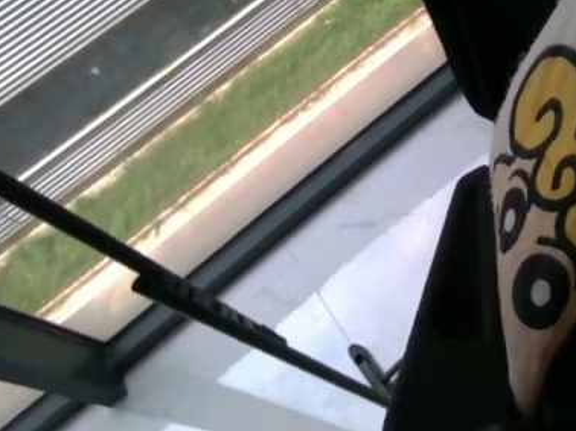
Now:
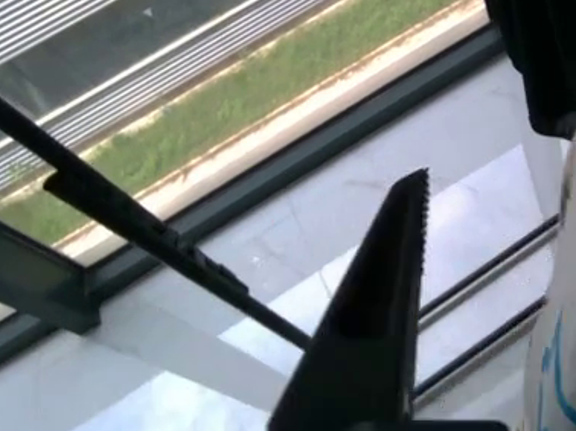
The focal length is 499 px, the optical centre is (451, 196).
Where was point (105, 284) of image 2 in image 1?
[126, 355]
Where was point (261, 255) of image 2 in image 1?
[272, 304]
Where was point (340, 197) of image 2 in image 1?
[336, 240]
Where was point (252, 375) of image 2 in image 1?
[285, 415]
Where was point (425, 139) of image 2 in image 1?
[405, 177]
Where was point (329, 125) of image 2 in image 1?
[315, 176]
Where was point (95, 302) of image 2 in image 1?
[118, 374]
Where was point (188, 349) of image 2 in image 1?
[219, 401]
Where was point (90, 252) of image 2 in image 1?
[105, 327]
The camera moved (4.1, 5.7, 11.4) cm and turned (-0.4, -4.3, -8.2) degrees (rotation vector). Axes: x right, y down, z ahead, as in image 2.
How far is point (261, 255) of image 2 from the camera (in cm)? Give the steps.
Match in image 1: (272, 304)
Lens distortion: small
Corrected for the turn = (272, 304) rotated by (0.4, 4.3, 8.2) degrees = (300, 274)
Disparity in x = 300 - 261 = 39 px
Pixels from centre = 300 - 451 = -151 px
Depth = (focal length × move right - pixels from centre × move ahead) / disparity = (499 × 4.1 - (-151) × 11.4) / 39 = (2045.9 - (-1721.4)) / 39 = 3767.3 / 39 = 96.6 cm
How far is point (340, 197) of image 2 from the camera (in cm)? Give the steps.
Match in image 1: (336, 240)
Lens distortion: small
Corrected for the turn = (336, 240) rotated by (0.4, 4.3, 8.2) degrees = (370, 222)
Disparity in x = 370 - 340 = 30 px
Pixels from centre = 370 - 451 = -81 px
Depth = (focal length × move right - pixels from centre × move ahead) / disparity = (499 × 4.1 - (-81) × 11.4) / 30 = (2045.9 - (-923.4)) / 30 = 2969.3 / 30 = 99.0 cm
